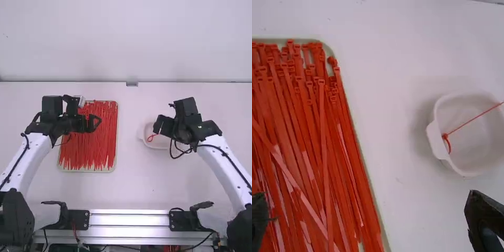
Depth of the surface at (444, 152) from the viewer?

It's about 32.2 centimeters away.

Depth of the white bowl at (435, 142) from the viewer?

It's about 32.0 centimeters away.

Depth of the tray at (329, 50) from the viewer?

It's about 31.8 centimeters away.

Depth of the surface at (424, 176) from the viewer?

It's about 34.6 centimeters away.

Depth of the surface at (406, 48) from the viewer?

It's about 41.1 centimeters away.

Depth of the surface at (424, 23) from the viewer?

It's about 45.9 centimeters away.

